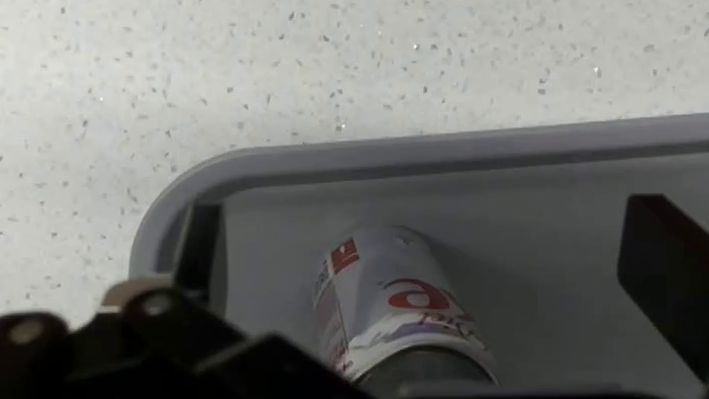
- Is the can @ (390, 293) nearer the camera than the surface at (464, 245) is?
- Yes.
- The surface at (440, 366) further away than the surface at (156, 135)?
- No.
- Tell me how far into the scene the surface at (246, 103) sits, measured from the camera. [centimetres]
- Around 30.2 cm.
